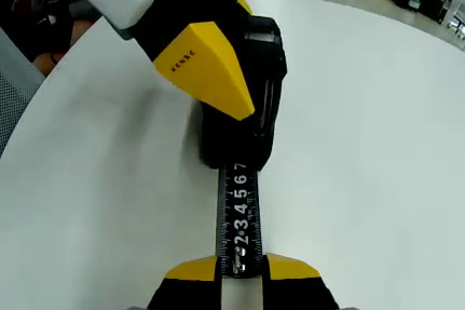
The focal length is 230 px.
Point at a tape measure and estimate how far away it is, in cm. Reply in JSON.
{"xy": [240, 247], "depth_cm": 11.5}
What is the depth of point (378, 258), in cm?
12.4
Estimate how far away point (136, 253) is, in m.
0.122
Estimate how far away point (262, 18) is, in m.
0.123
